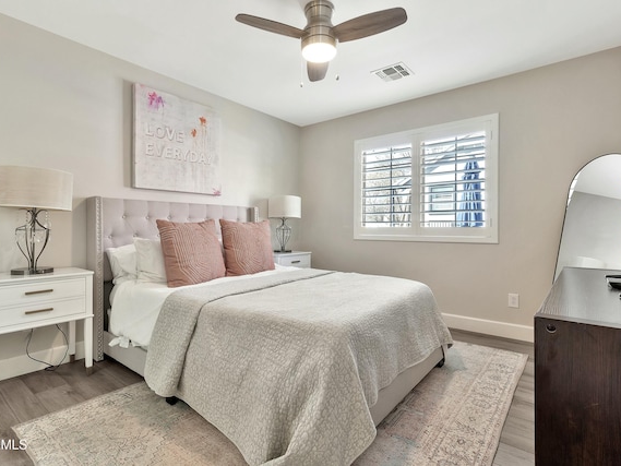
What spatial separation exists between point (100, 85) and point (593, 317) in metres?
3.37

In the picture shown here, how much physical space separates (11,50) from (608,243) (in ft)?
14.9

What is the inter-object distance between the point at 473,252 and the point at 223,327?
8.79ft

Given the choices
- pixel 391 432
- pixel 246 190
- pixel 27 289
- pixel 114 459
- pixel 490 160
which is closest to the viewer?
pixel 114 459

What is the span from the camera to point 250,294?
1.97 m

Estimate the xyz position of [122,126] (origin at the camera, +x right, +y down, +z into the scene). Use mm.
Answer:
(-1622, -922, 2794)

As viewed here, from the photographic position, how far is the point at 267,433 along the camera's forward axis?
129 centimetres

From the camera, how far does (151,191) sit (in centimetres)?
301

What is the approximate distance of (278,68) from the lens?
9.65 feet

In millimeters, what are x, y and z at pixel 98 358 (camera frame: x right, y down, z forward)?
(-1623, 961, 2471)

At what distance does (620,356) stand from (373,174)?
127 inches

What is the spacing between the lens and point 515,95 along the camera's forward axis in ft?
10.2

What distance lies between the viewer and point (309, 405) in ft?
4.09

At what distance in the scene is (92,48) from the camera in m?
2.59

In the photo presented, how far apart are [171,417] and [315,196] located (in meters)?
3.24

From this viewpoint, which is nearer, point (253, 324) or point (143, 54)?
point (253, 324)

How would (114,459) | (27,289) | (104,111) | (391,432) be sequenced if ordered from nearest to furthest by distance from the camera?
(114,459)
(391,432)
(27,289)
(104,111)

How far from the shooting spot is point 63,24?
2.28 metres

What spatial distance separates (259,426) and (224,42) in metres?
2.58

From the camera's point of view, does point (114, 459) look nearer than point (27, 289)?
Yes

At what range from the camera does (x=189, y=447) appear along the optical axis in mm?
1526

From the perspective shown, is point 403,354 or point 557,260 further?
point 557,260

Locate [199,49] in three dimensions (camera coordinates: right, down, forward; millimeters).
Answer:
(-895, -1469, 2619)
